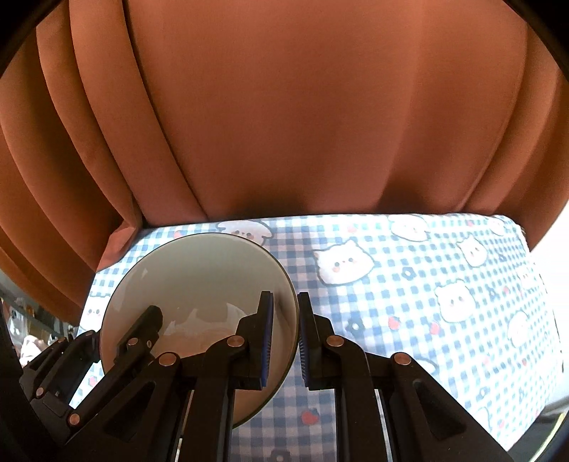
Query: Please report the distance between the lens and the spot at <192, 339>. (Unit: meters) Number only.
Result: 0.142
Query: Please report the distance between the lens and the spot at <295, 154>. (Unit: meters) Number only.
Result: 0.313
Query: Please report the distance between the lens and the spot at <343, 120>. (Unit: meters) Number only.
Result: 0.269
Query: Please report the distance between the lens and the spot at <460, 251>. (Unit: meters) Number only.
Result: 0.362
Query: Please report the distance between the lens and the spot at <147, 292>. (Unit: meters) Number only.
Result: 0.129
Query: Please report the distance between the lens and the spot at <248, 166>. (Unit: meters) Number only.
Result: 0.325
